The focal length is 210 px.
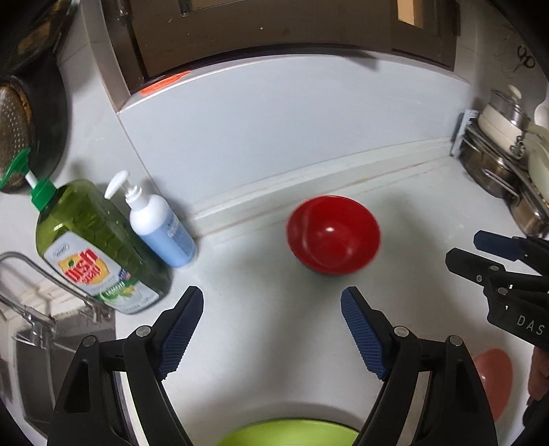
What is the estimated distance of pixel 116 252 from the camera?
0.636ft

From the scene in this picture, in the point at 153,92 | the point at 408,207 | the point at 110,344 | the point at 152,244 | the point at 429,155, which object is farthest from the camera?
the point at 429,155

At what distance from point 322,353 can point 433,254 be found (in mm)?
242

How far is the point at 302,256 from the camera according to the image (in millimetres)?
254

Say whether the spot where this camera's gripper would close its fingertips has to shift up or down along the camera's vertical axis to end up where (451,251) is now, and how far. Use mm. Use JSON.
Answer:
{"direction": "up", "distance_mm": 20}

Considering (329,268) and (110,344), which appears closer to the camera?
(110,344)

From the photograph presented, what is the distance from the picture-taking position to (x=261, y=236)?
1.128ft

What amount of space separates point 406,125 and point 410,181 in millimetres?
125

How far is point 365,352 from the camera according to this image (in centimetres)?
7.6

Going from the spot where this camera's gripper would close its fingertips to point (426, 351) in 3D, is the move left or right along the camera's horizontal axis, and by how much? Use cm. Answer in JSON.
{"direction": "right", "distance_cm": 6.3}

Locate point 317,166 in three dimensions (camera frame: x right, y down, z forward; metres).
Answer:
(0.078, -0.114, 0.345)

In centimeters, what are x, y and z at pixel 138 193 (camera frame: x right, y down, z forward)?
(-15.7, -4.6, 20.9)

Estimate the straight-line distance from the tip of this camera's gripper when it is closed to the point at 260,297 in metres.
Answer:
0.162

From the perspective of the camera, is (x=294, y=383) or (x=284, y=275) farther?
(x=284, y=275)

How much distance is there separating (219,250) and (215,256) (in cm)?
1.2

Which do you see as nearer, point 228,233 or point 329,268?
point 329,268

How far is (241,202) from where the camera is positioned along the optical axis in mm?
335

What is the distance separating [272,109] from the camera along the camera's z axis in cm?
24.5

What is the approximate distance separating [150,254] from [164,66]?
10.42 inches

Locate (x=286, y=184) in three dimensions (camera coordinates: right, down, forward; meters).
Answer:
(0.023, -0.081, 0.346)

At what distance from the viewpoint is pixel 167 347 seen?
0.067 m

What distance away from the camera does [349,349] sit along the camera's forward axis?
22.2 cm

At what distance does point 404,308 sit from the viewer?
0.785 ft

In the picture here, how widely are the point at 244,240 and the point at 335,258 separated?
0.148 m

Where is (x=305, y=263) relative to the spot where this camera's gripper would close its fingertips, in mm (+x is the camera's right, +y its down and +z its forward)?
(38, 1, 106)

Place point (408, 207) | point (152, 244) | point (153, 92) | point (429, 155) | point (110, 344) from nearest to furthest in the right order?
point (110, 344), point (153, 92), point (152, 244), point (408, 207), point (429, 155)

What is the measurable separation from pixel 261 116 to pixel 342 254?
221 millimetres
